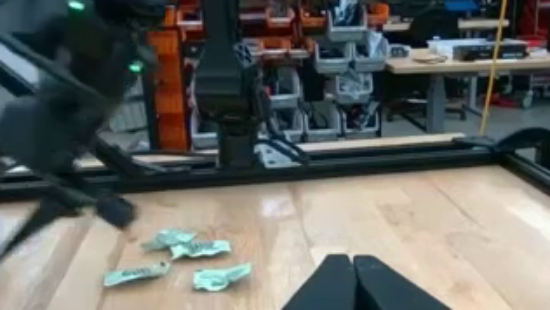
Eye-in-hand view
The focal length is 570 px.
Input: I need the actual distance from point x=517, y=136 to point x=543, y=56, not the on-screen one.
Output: 178.3 centimeters
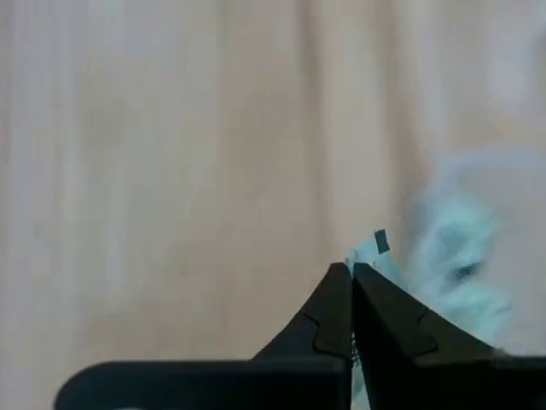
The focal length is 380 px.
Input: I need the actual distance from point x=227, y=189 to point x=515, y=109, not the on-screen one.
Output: 19.4 centimeters
